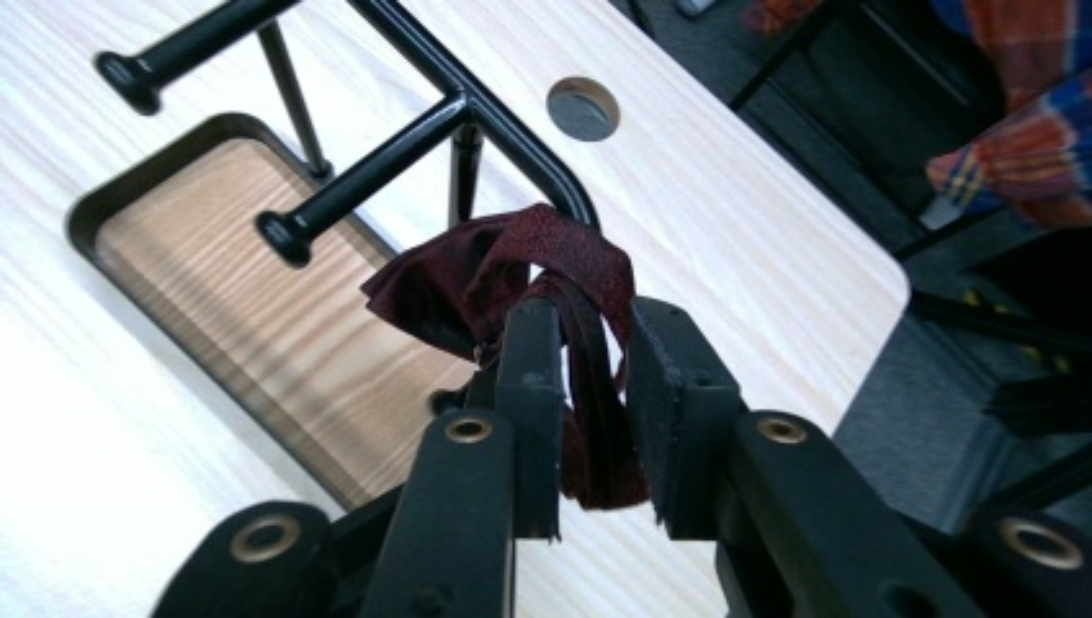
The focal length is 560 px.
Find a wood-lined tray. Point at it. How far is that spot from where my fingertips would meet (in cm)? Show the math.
Where the fingertips would meet: pixel (589, 341), depth ≈ 11.2 cm
Wood-lined tray: pixel (323, 372), depth ≈ 27.1 cm
Ahead = object depth - fingertip depth = 27.1 - 11.2 = 15.9 cm
Right of the fingertips ≈ -11.6 cm
Down from the fingertips ≈ 2.4 cm
Straight-line distance = √(ahead² + right² + down²) = √(15.9² + (-11.6)² + 2.4²) = 19.8 cm
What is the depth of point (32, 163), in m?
0.274
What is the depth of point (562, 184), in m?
0.097
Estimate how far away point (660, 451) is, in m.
0.079
